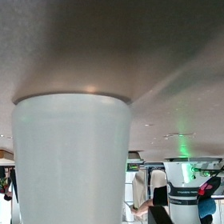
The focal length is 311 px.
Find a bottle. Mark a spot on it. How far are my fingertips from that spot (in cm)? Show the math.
Where the fingertips would meet: at (57, 209), depth ~ 16.4 cm
Bottle: at (69, 184), depth ~ 15.8 cm
Forward = object depth - fingertip depth = 15.8 - 16.4 = -0.6 cm
Right of the fingertips ~ 0.7 cm
Down from the fingertips ~ -1.5 cm
Straight-line distance = sqrt(forward**2 + right**2 + down**2) = sqrt((-0.6)**2 + 0.7**2 + (-1.5)**2) = 1.8 cm
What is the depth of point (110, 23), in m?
0.084
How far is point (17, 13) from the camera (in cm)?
7.7
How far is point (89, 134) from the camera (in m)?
0.158
